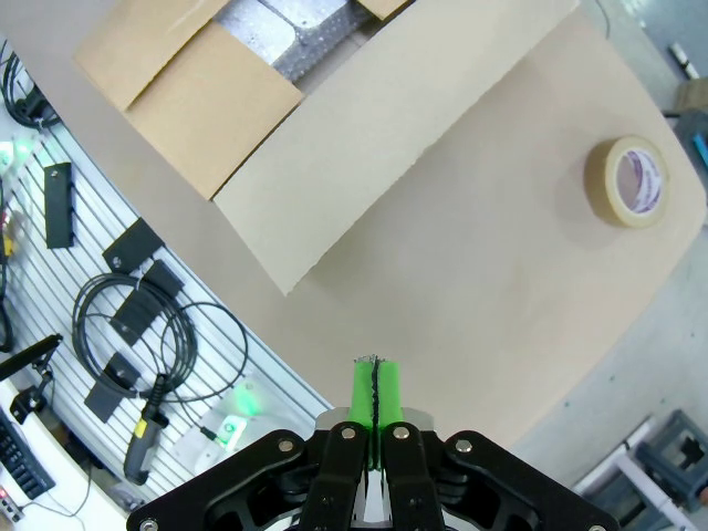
<question>The clocks near column 282, row 28 — depth? Round it. Reply in plain English.</question>
<answer>Maybe 0.33 m.</answer>
<question>How much more depth does the point at column 545, row 420 have than the tape roll near column 633, row 181? Round it. Reply in plain English.</question>
<answer>That's about 1.03 m.</answer>
<question>I'd like the distance from the camera to the point at column 165, row 352. Round it. Reply in plain English.</question>
<answer>The depth is 0.61 m.</answer>
